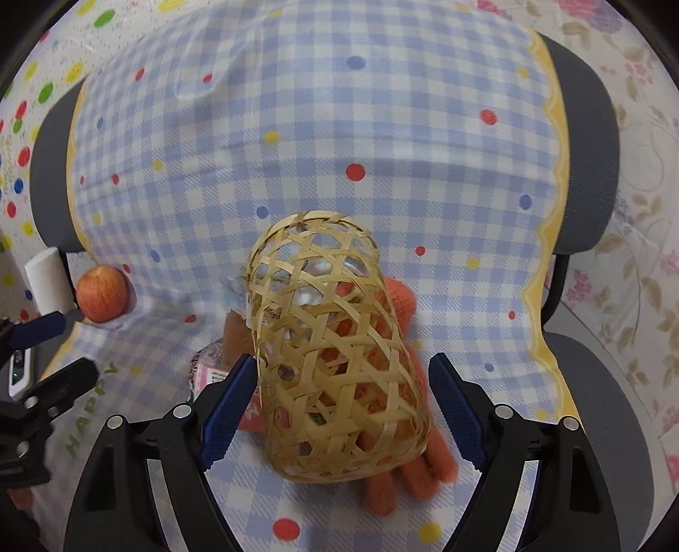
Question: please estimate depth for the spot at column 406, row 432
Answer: 3.4 inches

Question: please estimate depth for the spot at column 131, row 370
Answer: 6.9 inches

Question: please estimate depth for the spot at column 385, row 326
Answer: 4.6 inches

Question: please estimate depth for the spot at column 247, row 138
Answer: 7.1 inches

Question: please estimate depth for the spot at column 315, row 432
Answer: 3.2 inches

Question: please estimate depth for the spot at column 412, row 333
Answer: 9.4 inches

